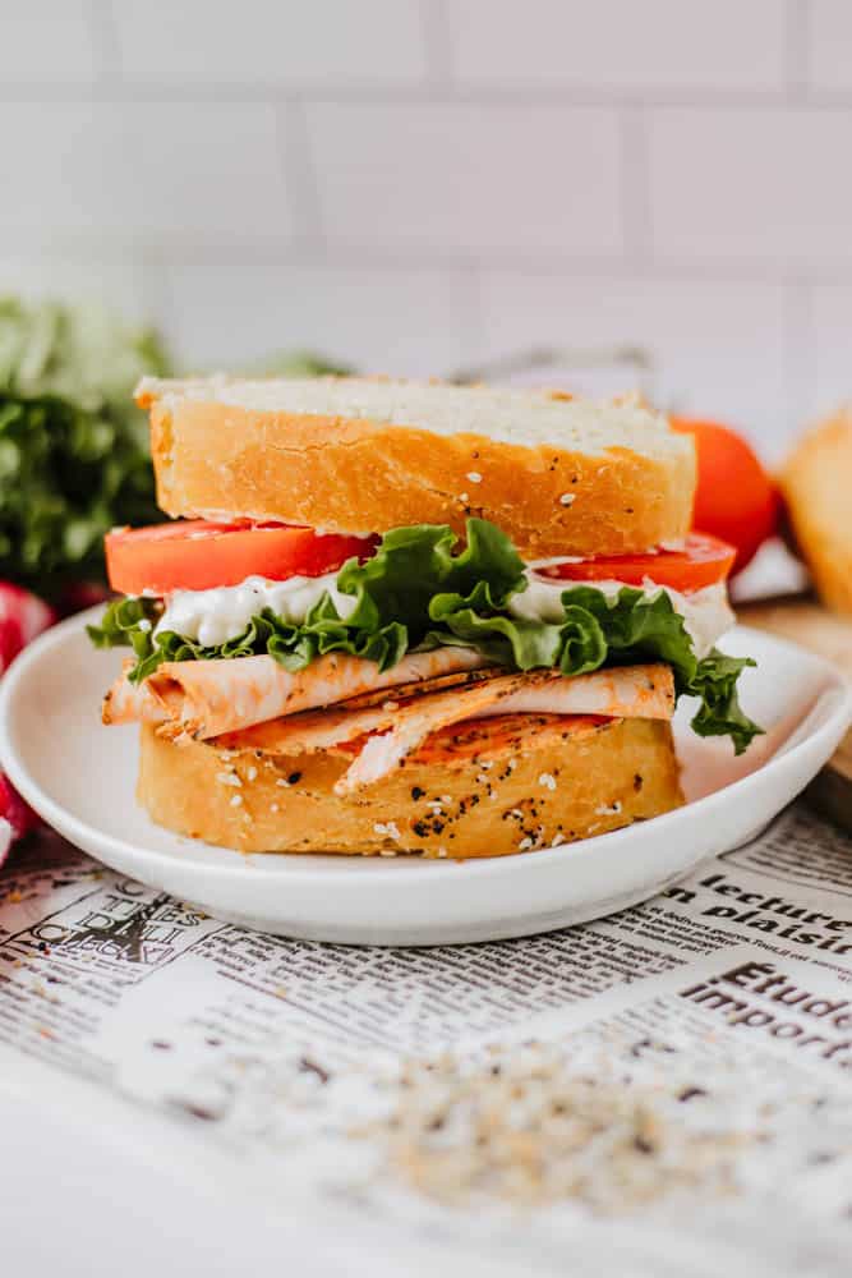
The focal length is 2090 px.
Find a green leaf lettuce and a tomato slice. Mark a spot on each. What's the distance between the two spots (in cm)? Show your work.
Green leaf lettuce: pixel (463, 616), depth ≈ 40.7 cm
Tomato slice: pixel (222, 555), depth ≈ 42.8 cm
Gap in the image plane ≈ 5.1 cm
Depth gap = 42.8 − 40.7 = 2.1 cm
Total distance = √(gap in the image plane² + depth gap²) = √(5.1² + 2.1²) = 5.5 cm
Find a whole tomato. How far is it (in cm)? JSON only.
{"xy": [731, 490], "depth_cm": 56.5}
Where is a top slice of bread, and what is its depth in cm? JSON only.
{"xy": [420, 461], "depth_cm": 41.7}
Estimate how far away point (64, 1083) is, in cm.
37.0
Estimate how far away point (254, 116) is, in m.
0.737
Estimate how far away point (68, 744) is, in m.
0.482
